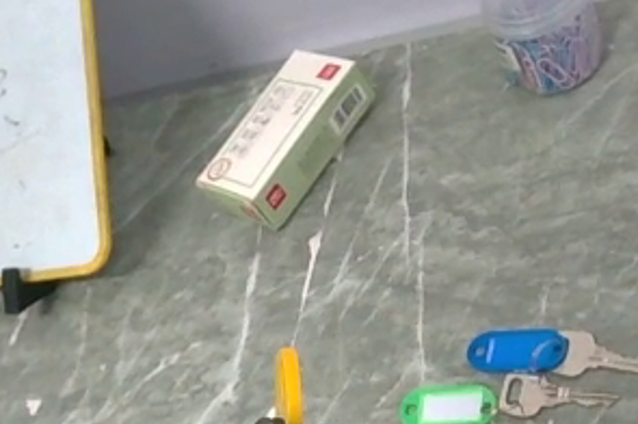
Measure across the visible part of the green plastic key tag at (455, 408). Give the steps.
Real size ≈ 4.7 cm
Opposite edges: (401, 408), (496, 408)
Size in the image = 496 - 401 = 95 px
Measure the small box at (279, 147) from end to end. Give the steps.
Real size ≈ 11.8 cm
Opposite edges: (233, 210), (348, 58)
Size in the image = √((348 - 233)² + (210 - 58)²) = 191 px
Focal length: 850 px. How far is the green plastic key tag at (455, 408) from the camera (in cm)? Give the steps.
Distance from the camera = focal length · real size / size in the image = 850 · 4.7 / 95 = 42.1 cm
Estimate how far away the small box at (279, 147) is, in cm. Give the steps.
Distance from the camera = focal length · real size / size in the image = 850 · 11.8 / 191 = 52.5 cm
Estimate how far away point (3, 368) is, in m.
0.571
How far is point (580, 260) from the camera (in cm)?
42.3
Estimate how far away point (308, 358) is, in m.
0.465
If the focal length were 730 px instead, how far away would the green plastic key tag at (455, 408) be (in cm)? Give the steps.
Distance from the camera = focal length · real size / size in the image = 730 · 4.7 / 95 = 36.1 cm
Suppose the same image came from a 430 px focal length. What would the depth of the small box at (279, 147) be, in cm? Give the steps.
Distance from the camera = focal length · real size / size in the image = 430 · 11.8 / 191 = 26.6 cm
